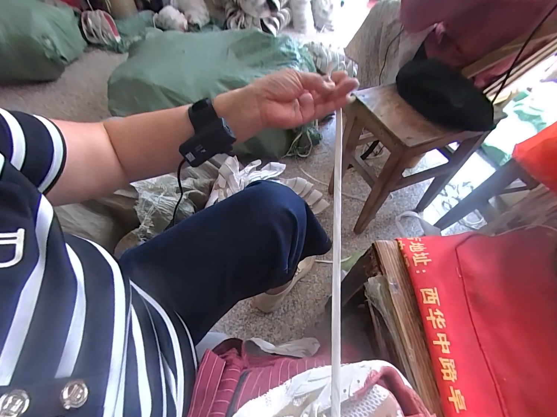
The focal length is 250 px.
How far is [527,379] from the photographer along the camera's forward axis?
283 millimetres

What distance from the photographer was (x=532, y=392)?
0.910ft

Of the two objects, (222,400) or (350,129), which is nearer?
(222,400)

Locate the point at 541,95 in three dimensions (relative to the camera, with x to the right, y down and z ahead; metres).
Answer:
(1.401, -0.601, 1.347)

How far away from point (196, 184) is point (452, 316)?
2.589ft

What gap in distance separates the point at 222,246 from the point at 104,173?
19.0cm

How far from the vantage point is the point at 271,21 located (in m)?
1.771

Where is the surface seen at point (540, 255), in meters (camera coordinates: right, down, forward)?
(0.359, 0.064, 0.347)

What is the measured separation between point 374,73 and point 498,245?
1.004m

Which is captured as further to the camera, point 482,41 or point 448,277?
point 482,41

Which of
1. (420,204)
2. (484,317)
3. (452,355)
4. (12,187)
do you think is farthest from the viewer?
(420,204)

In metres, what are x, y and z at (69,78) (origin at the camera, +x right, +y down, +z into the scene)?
(-1.120, -0.697, 1.357)

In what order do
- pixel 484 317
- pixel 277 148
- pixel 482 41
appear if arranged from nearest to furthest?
pixel 484 317
pixel 482 41
pixel 277 148

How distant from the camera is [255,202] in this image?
400 mm

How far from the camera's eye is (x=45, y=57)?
48.73 inches

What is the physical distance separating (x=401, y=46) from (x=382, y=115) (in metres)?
0.451

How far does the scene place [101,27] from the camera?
154.8 centimetres

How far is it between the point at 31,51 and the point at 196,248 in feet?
5.060

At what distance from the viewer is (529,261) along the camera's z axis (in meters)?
0.344

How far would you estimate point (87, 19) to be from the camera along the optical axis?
1.551 m

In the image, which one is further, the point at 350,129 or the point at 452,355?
the point at 350,129

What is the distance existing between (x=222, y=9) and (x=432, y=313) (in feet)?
7.611

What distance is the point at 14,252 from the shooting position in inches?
6.92
